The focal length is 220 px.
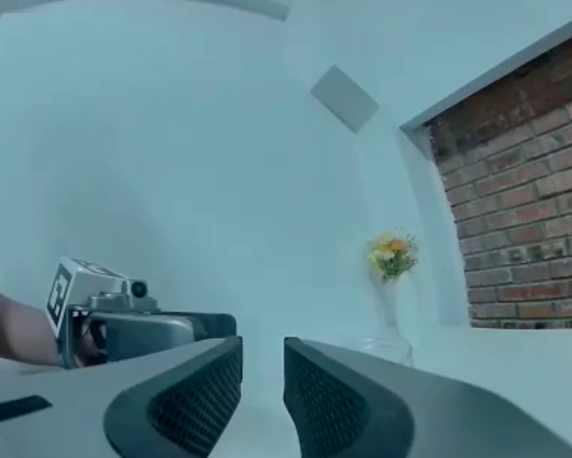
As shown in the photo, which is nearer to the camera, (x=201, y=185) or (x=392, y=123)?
(x=201, y=185)

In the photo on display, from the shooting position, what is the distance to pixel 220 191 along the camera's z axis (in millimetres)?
536

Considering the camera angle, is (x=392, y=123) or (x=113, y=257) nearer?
(x=113, y=257)

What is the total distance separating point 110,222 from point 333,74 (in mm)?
764

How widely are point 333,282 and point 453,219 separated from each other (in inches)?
18.97

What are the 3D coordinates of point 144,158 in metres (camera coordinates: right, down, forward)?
(-0.344, -0.171, 0.465)

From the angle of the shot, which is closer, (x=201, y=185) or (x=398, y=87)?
(x=201, y=185)

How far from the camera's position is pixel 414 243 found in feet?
1.872

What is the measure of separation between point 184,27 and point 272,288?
92.1 cm

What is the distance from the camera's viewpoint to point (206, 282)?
484mm

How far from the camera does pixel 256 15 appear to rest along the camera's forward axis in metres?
0.715

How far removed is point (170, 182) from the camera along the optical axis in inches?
19.14

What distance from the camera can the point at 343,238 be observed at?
664mm

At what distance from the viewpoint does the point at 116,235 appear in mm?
412

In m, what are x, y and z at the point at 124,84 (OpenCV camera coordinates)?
(-0.446, -0.406, 0.463)

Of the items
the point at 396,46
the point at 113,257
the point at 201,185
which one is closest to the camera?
the point at 113,257

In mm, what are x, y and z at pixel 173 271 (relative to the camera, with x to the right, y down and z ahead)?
(-249, 96, 458)

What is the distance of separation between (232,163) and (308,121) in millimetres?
312

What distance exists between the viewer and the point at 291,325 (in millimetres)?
550

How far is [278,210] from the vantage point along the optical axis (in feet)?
1.945

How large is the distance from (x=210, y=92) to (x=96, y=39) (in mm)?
461

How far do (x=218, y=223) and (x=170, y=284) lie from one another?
178 mm

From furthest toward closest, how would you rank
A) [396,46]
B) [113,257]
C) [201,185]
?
[396,46], [201,185], [113,257]
